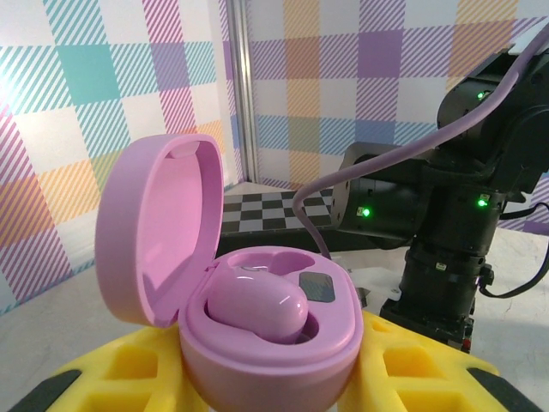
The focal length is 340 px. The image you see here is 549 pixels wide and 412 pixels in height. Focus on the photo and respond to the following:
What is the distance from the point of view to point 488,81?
228 millimetres

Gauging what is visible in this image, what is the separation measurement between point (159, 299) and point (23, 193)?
21.37 inches

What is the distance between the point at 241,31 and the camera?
2.616ft

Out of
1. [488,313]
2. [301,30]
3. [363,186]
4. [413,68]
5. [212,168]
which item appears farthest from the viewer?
[301,30]

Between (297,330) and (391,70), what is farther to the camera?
(391,70)

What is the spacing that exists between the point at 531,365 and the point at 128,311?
0.436 meters

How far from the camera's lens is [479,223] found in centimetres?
24.3

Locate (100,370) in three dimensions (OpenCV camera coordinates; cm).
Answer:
(-3.1, 3.0, 6.1)

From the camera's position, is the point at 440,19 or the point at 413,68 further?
the point at 413,68

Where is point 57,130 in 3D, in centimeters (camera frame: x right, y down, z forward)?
(-33.1, -12.1, 52.2)

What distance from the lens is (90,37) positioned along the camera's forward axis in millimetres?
540

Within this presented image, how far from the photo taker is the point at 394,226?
246mm

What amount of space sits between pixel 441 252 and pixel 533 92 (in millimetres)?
122

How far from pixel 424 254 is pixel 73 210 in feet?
1.783

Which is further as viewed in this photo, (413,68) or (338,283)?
(413,68)

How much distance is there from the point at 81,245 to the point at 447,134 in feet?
1.957

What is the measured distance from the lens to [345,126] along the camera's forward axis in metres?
0.776

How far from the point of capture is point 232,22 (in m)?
0.796

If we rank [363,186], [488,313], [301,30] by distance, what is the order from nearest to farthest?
[363,186] < [488,313] < [301,30]

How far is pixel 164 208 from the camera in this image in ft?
0.261

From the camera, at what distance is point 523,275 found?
0.475 metres

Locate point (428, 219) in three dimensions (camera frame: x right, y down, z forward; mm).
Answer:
(124, 10, 262)

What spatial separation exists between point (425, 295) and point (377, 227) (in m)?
0.073
